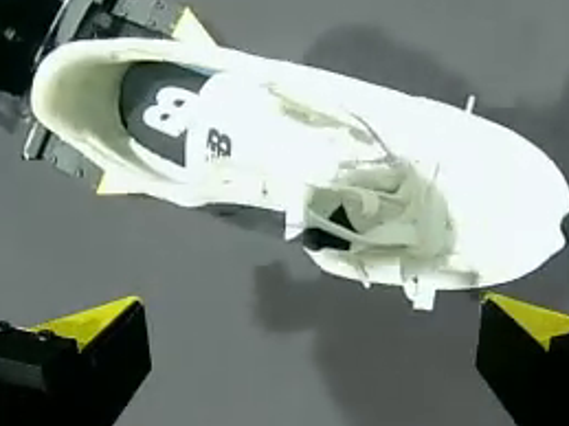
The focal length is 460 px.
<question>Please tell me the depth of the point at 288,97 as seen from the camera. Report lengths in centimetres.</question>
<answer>20.8 cm.</answer>
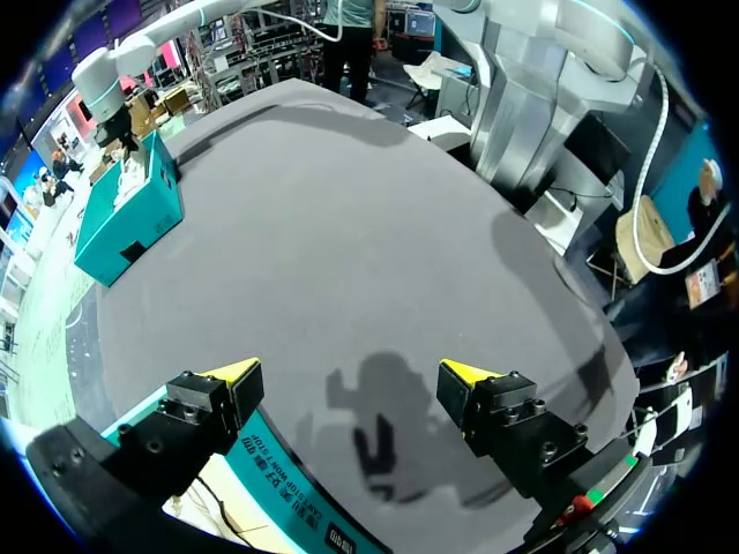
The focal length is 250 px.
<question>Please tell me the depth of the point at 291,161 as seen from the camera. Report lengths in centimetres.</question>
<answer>51.2 cm.</answer>
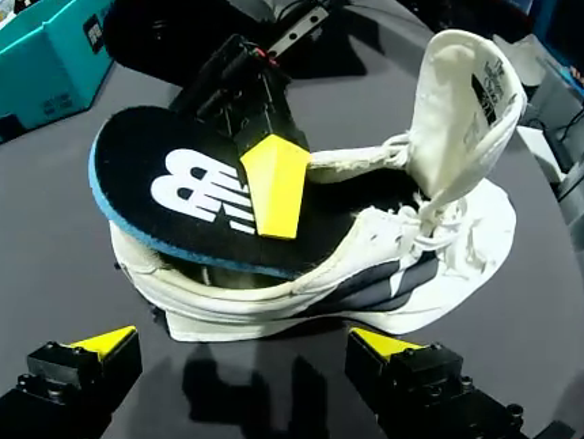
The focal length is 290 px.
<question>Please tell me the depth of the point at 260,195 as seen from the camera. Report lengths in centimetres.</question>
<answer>11.3 cm.</answer>
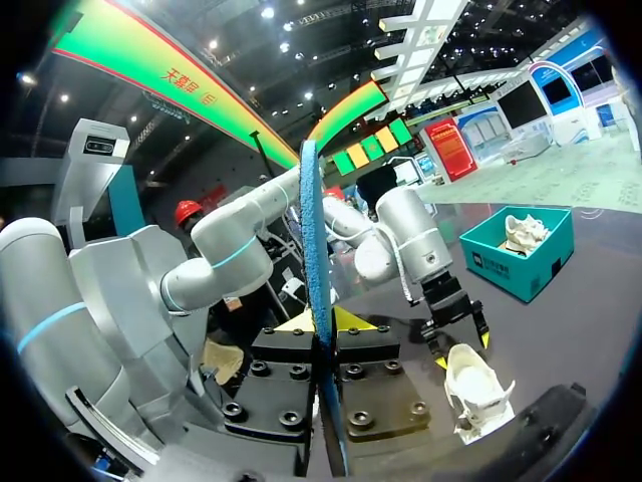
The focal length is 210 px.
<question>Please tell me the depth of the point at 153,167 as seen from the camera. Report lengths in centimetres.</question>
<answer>539.5 cm.</answer>
